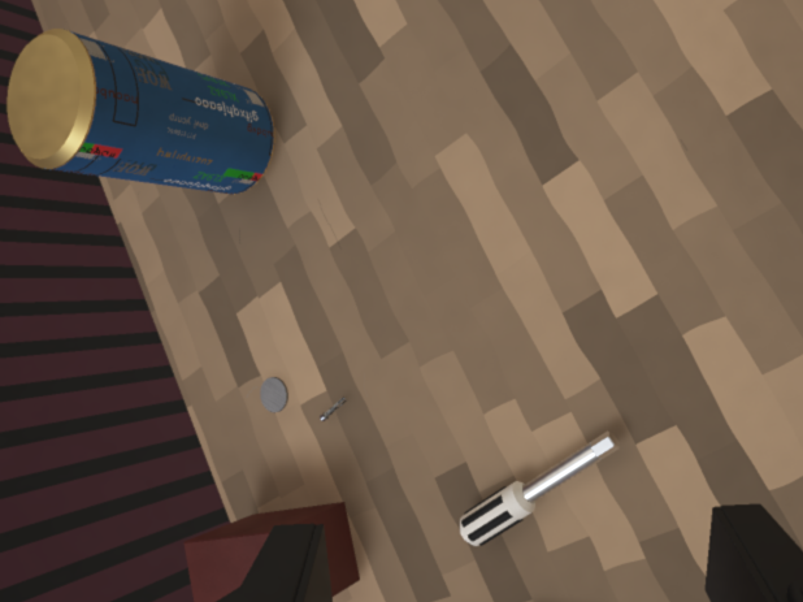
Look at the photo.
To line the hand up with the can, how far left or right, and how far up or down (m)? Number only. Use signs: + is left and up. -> (+0.163, +0.062)
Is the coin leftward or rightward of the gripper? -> left
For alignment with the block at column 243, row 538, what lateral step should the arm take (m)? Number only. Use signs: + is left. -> +0.121
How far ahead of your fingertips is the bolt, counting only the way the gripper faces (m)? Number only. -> 0.245
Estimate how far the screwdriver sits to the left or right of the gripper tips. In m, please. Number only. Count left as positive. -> -0.022
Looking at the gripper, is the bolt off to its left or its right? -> left
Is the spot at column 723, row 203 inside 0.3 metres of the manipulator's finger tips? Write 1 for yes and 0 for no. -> 1
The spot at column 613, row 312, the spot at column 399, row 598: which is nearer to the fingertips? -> spot at column 613, row 312
